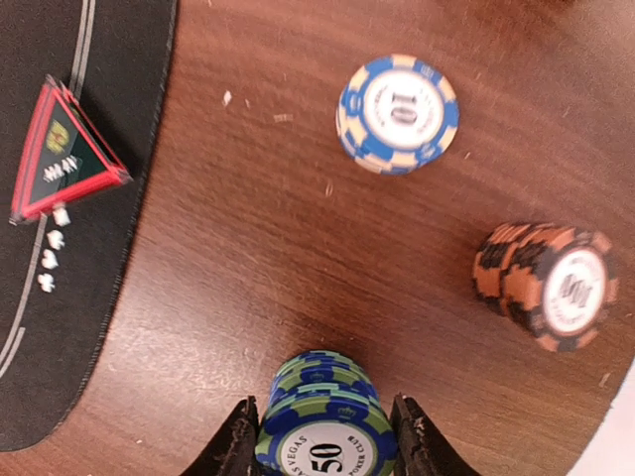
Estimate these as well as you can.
camera-to-red triangle marker at (63,151) distance:
11 centimetres.
the surface at (571,292) vs the single blue-and-cream chip at (397,111) farther:
The single blue-and-cream chip at (397,111).
the black mat at (60,338) observed depth:
12 centimetres.
